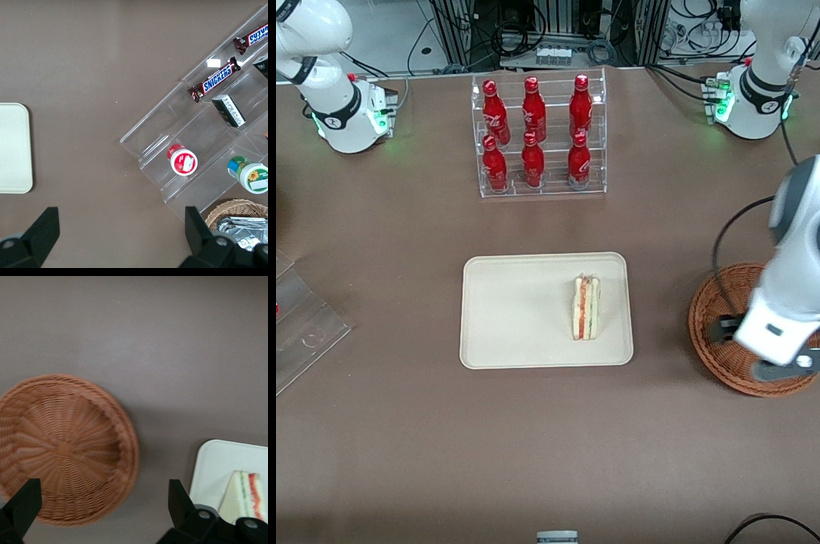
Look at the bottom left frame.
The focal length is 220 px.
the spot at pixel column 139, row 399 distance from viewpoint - 428 millimetres
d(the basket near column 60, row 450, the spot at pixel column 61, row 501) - 109 millimetres
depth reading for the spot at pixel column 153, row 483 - 451 millimetres
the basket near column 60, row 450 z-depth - 431 millimetres
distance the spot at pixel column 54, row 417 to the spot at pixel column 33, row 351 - 136 millimetres
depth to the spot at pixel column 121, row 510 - 461 millimetres
